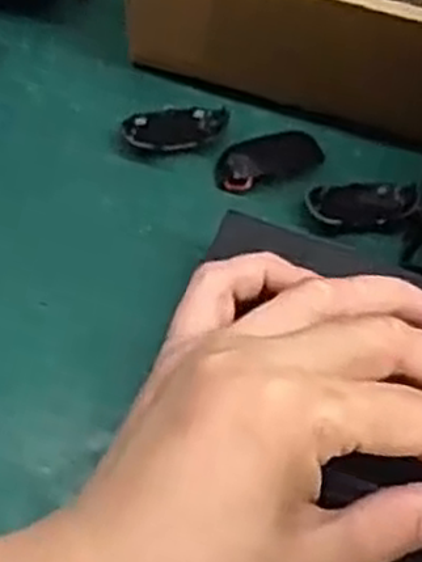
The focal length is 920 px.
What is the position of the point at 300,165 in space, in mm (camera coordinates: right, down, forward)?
(35, -46, 376)

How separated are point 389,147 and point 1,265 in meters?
0.166

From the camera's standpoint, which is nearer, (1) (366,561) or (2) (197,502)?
(2) (197,502)

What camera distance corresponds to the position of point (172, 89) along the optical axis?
0.393 meters

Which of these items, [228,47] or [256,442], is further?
[228,47]

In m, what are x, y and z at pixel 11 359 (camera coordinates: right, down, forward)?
(-0.073, 0.029, 0.332)

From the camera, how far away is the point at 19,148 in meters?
0.368

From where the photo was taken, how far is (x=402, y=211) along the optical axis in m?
0.366

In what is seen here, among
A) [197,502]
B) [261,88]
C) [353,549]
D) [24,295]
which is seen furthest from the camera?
[261,88]

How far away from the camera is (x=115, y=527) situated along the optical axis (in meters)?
0.236

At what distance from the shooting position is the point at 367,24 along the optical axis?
0.354m

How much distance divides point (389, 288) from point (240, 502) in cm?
10.1

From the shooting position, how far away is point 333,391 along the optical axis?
0.787 ft

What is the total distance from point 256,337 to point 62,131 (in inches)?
6.13

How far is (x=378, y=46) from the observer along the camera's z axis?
35.9cm

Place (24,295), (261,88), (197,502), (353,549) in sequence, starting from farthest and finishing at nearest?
(261,88), (24,295), (353,549), (197,502)

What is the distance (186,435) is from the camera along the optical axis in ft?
0.773

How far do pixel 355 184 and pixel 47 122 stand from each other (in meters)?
0.127

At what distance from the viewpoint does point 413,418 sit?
249 millimetres

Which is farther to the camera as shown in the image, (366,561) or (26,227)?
(26,227)

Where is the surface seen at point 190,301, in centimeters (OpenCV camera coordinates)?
(-0.6, 0.7, 28.7)

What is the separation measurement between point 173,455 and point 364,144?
19.6cm
